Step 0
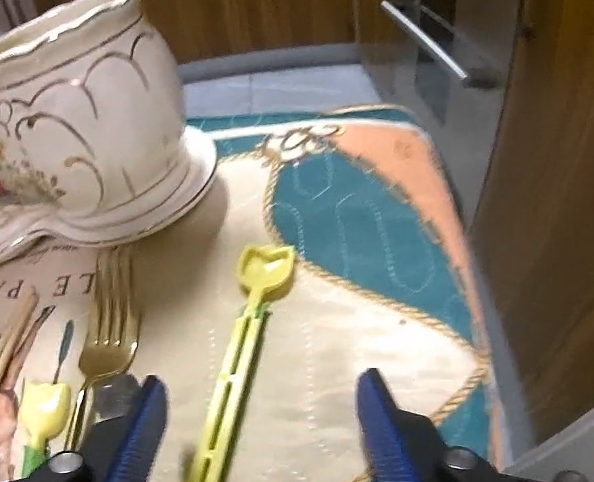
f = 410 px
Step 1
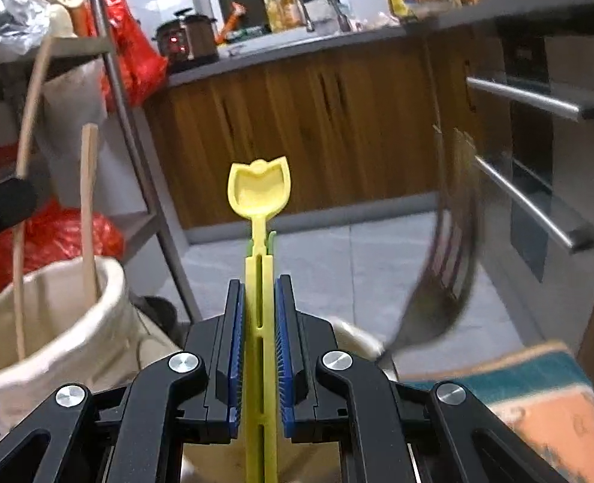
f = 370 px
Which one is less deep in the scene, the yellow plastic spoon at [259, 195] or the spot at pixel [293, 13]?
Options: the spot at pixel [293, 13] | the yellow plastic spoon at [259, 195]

the yellow plastic spoon at [259, 195]

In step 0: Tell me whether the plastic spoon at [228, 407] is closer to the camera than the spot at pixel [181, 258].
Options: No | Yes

Yes

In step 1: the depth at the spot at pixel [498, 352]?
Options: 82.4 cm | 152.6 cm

82.4 cm

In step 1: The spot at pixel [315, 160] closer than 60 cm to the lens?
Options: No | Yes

No

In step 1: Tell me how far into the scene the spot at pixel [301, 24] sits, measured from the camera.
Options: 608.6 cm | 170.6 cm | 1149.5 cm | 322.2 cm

170.6 cm

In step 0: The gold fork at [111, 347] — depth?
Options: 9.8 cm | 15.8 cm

15.8 cm

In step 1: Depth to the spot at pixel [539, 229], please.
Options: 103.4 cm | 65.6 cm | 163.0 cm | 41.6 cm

65.6 cm

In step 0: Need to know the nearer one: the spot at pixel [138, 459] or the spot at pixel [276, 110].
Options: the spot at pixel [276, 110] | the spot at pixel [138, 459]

the spot at pixel [138, 459]

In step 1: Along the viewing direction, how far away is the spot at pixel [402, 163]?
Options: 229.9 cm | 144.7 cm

144.7 cm

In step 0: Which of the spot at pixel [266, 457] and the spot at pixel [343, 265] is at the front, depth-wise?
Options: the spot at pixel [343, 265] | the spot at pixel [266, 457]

the spot at pixel [266, 457]

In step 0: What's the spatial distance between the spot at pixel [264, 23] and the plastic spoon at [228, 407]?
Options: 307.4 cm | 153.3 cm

153.3 cm

